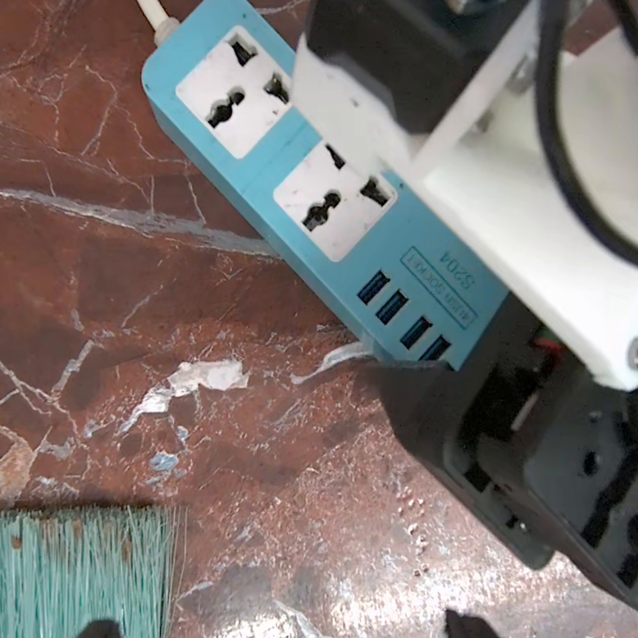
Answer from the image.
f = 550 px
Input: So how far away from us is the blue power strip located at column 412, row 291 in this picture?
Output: 0.199 meters
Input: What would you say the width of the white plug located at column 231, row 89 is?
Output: 0.034 meters
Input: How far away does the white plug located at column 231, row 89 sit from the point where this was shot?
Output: 0.199 meters
